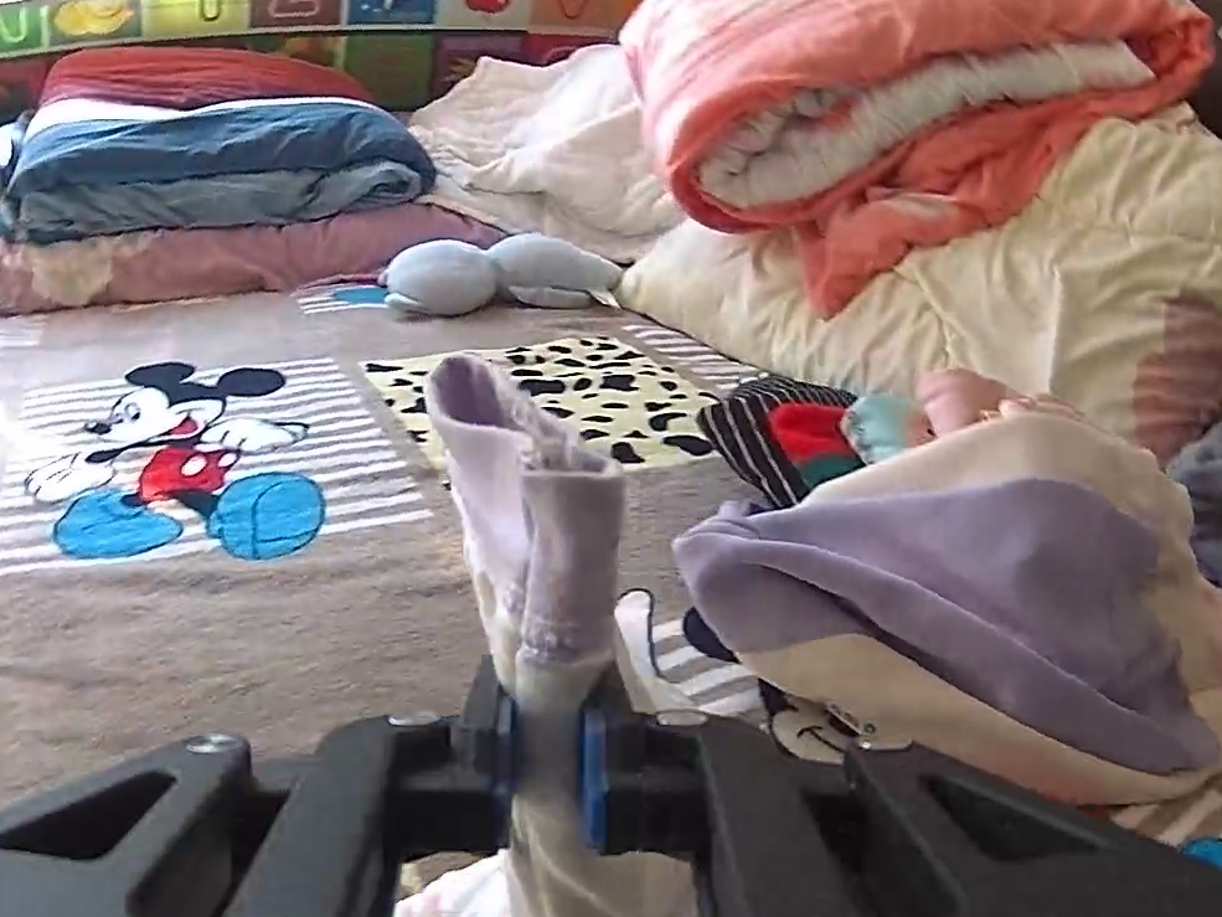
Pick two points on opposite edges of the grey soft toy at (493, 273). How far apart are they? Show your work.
Real span ≈ 26.3 cm
Edge pixels: (380, 281), (616, 266)
Span in pixels = √((616 - 380)² + (281 - 266)²) = 236 px
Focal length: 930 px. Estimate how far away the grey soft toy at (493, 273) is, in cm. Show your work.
Depth = focal length · real span / span in pixels = 930 · 26.3 / 236 = 103.6 cm
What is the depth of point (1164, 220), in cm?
64.1
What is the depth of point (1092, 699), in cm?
35.8
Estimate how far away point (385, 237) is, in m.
1.129
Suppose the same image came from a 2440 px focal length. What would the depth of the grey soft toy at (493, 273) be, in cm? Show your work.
Depth = focal length · real span / span in pixels = 2440 · 26.3 / 236 = 271.9 cm
